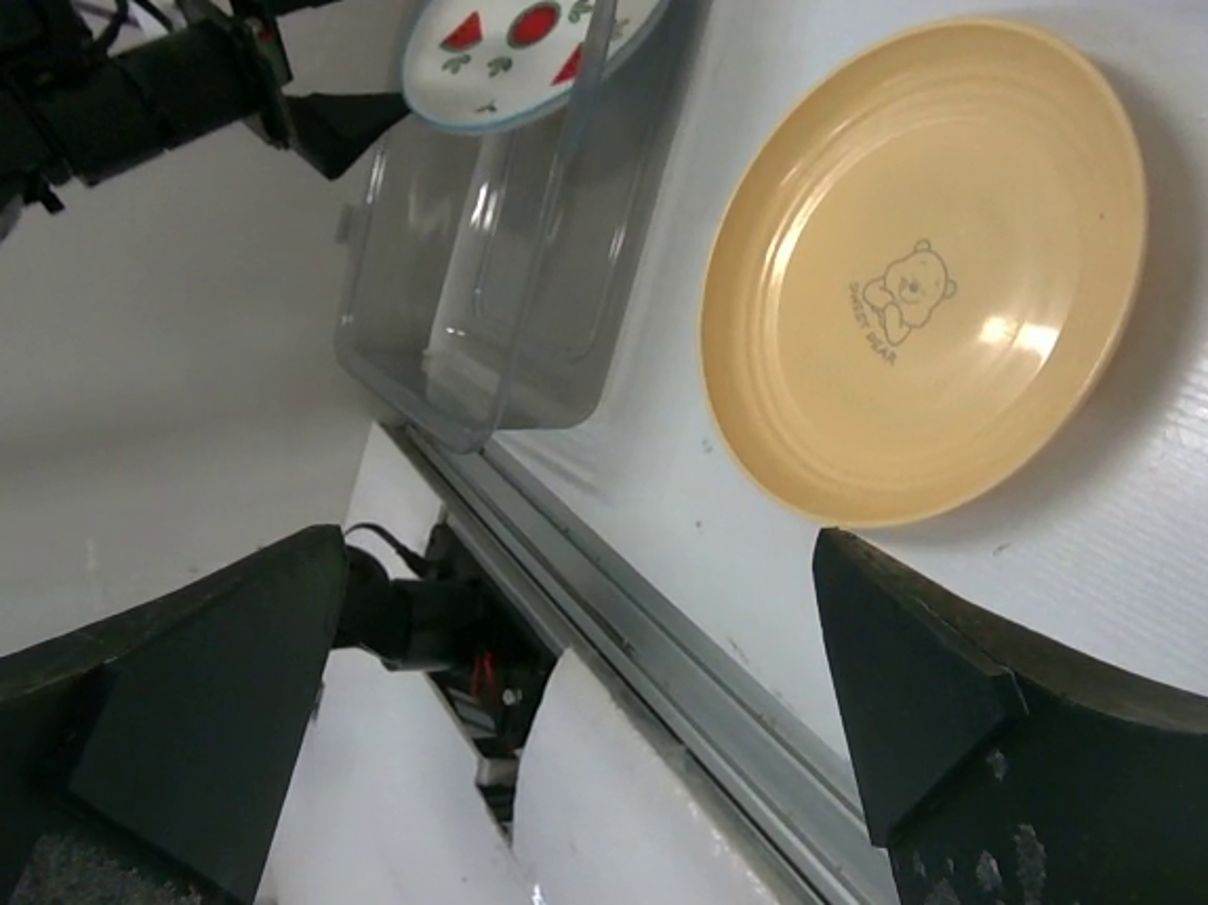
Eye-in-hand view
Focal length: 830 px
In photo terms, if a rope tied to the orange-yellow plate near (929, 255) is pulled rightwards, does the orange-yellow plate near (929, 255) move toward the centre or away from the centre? Away from the centre.
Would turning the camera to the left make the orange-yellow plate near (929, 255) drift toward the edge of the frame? Yes.
